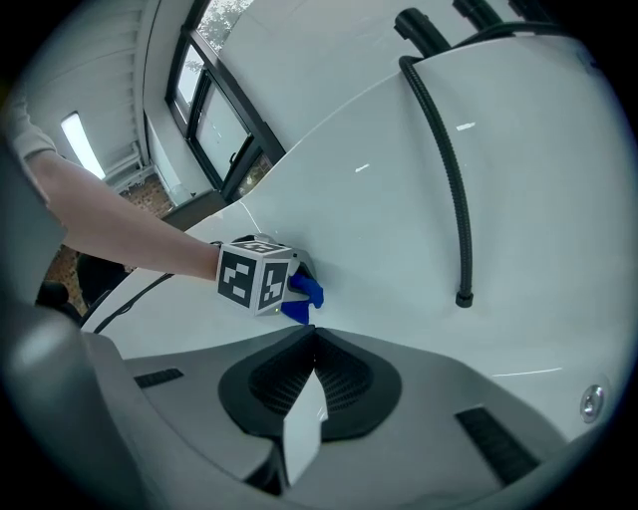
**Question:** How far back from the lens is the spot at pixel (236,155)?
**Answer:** 92.8cm

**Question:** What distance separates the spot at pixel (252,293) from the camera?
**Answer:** 14.3cm

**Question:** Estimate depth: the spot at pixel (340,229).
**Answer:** 23.3cm

